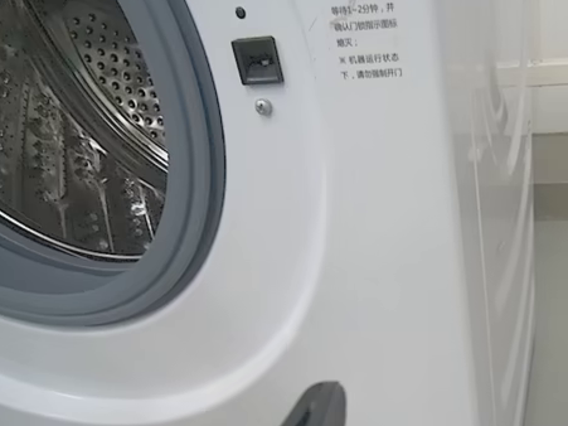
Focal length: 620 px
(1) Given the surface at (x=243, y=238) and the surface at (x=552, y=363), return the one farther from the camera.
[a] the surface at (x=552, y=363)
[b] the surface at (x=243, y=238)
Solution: [a]
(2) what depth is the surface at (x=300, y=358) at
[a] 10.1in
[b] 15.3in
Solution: [b]
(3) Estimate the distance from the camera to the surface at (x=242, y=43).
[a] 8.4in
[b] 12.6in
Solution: [b]
